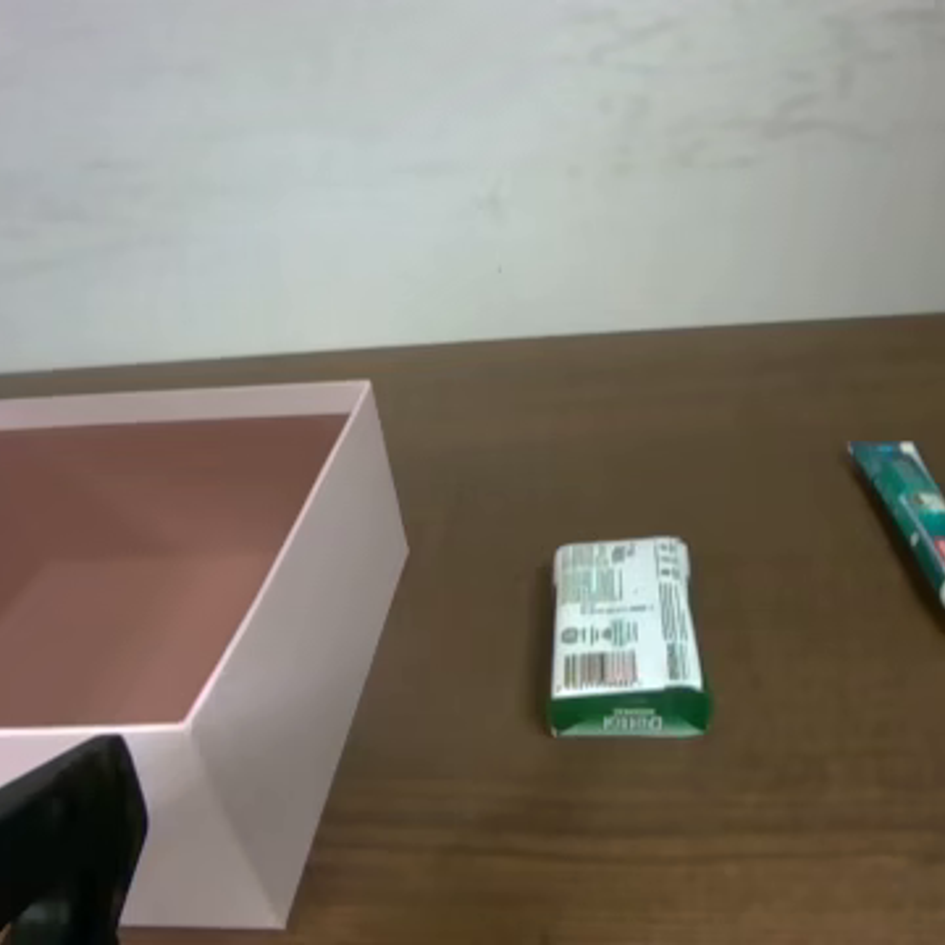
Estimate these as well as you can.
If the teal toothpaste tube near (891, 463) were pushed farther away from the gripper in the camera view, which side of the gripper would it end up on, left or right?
right
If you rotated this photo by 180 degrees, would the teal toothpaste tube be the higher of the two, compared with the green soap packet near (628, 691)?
no
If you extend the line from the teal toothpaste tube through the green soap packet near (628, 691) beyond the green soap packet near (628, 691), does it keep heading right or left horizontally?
left
